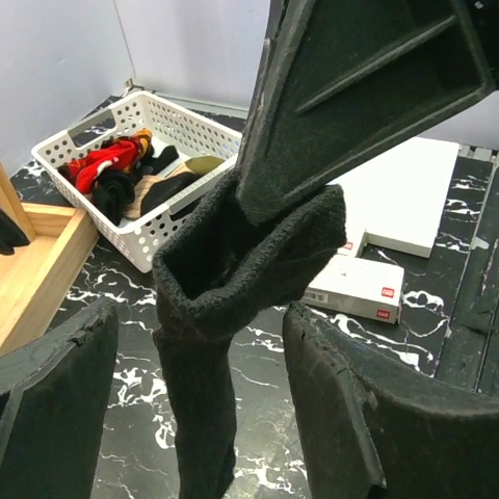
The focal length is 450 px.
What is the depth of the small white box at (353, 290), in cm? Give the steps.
True size ≈ 6.1 cm
Edge pixels: (349, 313), (360, 259)
Size in the image = √((360 - 349)² + (313 - 259)²) = 55 px
Distance = focal length × true size / size in the image = 450 × 6.1 / 55 = 49.9 cm
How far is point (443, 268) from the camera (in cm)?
51.9
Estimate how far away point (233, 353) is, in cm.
48.4
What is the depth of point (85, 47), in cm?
84.8
